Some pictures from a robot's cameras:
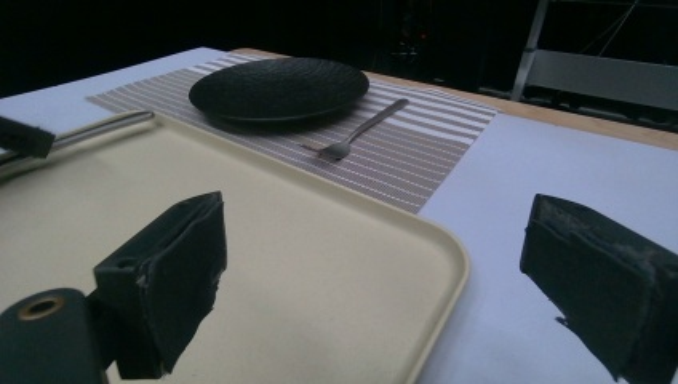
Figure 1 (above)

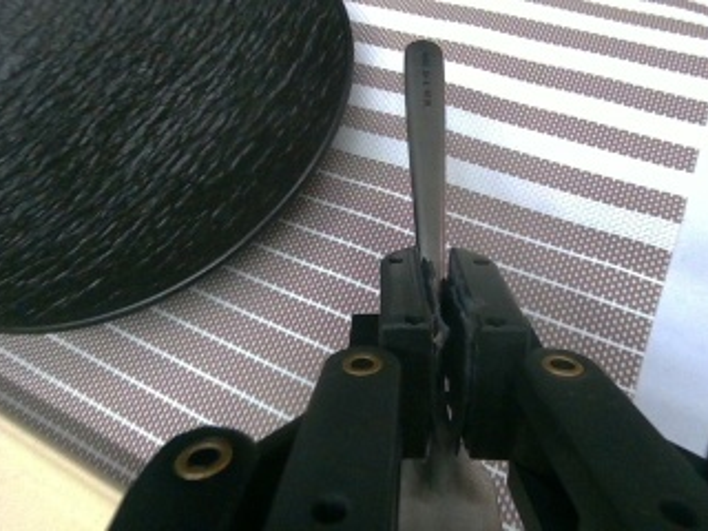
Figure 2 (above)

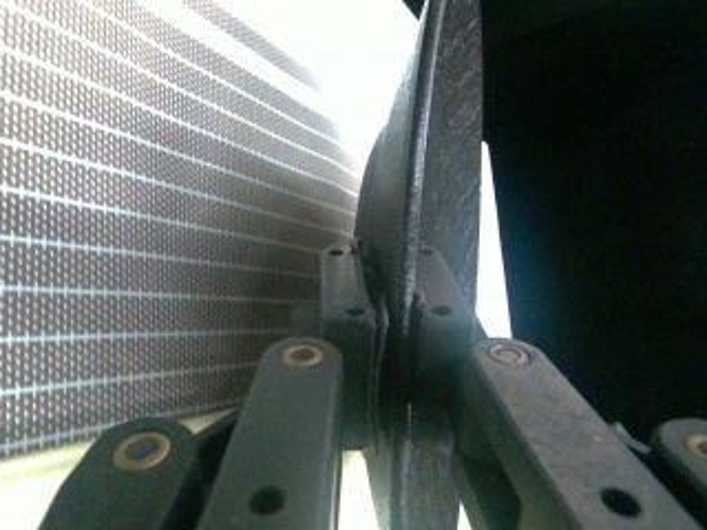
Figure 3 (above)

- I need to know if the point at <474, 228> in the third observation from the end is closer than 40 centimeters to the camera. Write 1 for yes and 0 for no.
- 1
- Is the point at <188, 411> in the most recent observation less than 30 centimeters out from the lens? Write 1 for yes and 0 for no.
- 1
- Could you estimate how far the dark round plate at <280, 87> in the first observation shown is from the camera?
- 44.1 centimeters.
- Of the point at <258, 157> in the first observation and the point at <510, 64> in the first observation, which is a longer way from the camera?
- The point at <510, 64> in the first observation.
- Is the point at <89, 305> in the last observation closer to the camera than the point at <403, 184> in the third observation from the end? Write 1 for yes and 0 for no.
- 1
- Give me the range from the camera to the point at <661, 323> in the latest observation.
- 106.2 centimeters.
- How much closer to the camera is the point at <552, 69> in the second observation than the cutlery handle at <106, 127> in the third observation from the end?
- 16.2 centimeters.
